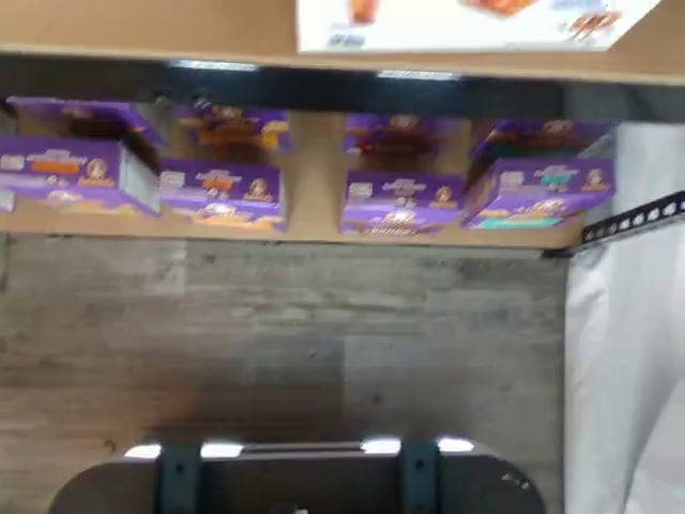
Operator: Find the depth of the spot at pixel (456, 247).
Robot: 1.019 m
Operator: Depth reading at the spot at pixel (480, 437)?
Robot: 0.997 m
Operator: For this image, determine the depth of the spot at pixel (648, 186).
Robot: 0.966 m
Operator: Find the real distance, not the image one, between the spot at pixel (366, 333) and the spot at pixel (480, 437).
Robot: 0.236 m
Operator: Looking at this photo, what's the depth of the spot at pixel (366, 333)?
Robot: 1.003 m
Operator: Camera-to-spot at pixel (90, 438) range?
Robot: 0.970 m
Operator: Compute the depth of the spot at pixel (625, 306) in camera coordinates.
Robot: 0.958 m
Operator: Checking: how far is the spot at pixel (625, 306) from the spot at pixel (408, 404)?
Robot: 0.354 m
